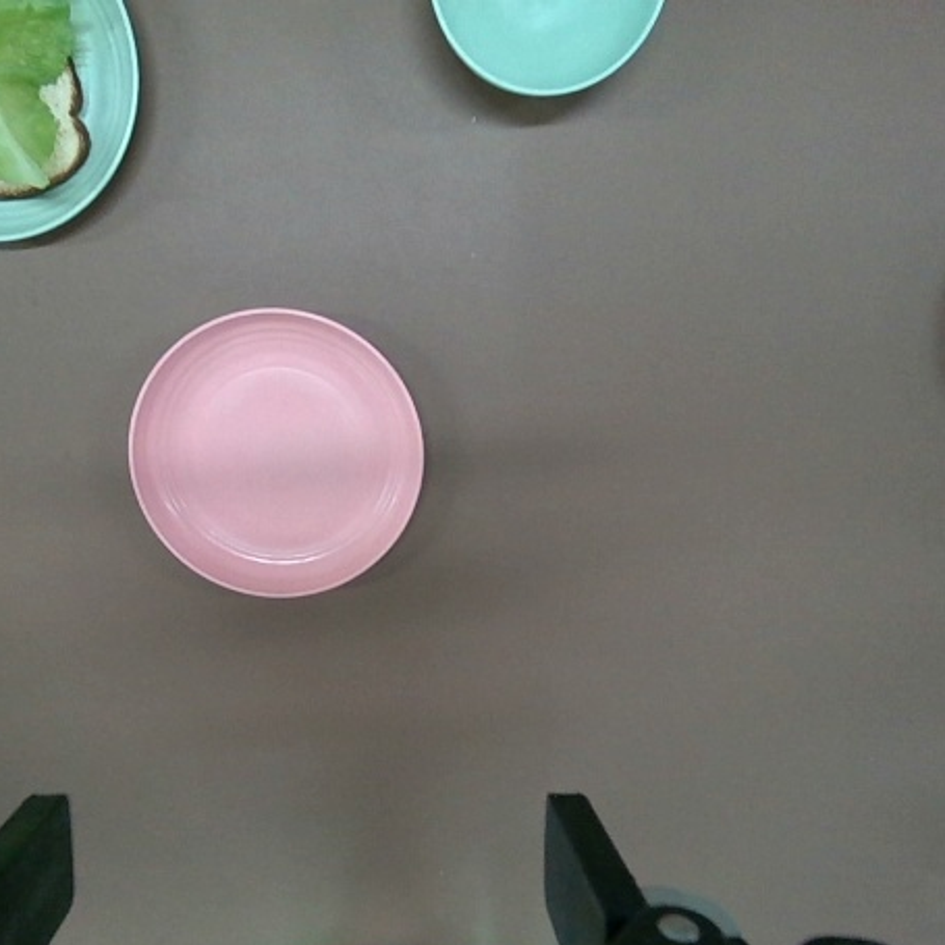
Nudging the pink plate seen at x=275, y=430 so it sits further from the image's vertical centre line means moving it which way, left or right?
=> Left
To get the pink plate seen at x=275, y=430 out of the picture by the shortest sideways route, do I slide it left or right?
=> Left
